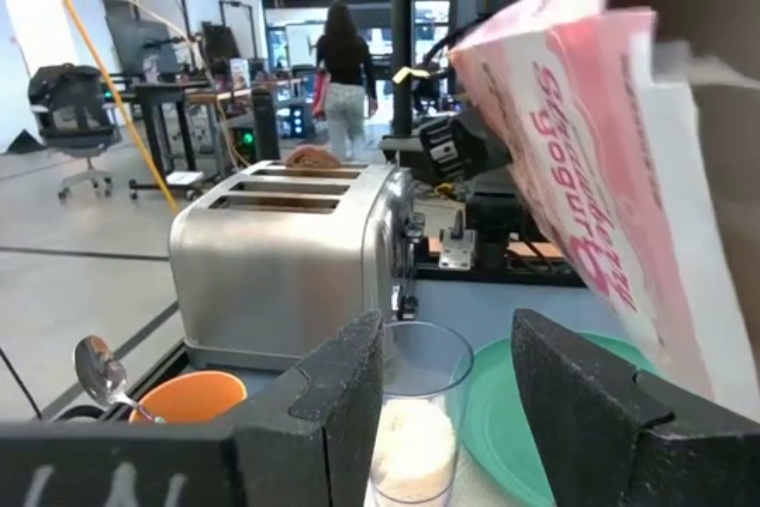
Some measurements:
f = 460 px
1. Am I, at my fingertips, closer than 0.2m to the spoon?
No.
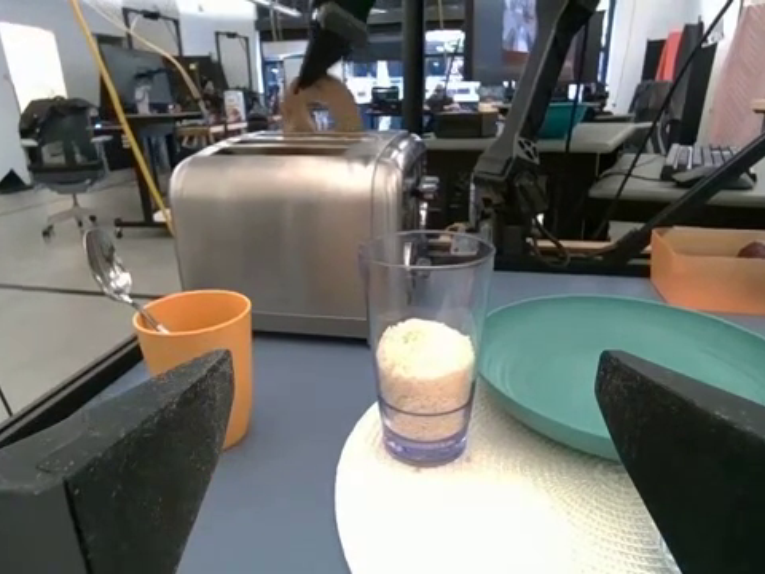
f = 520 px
2. Am I, at my fingertips, closer than 0.1m to the spoon seen at [109, 273]?
No.
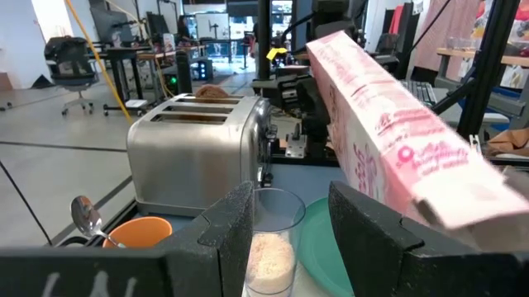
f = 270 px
3. Am I, at my fingertips, closer than 0.7m to the spoon?
Yes.
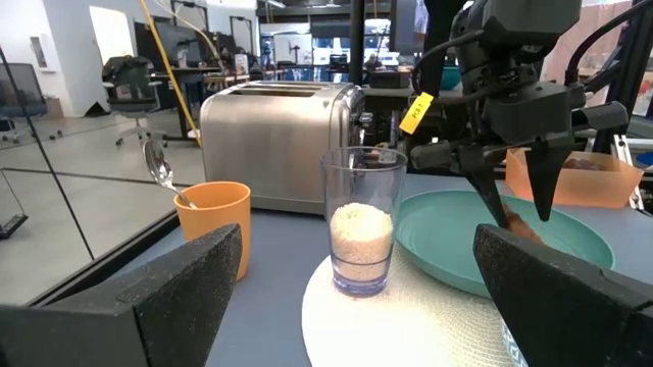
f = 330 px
4. Am I, at my fingertips, closer than 0.2m to the spoon seen at [158, 167]?
No.
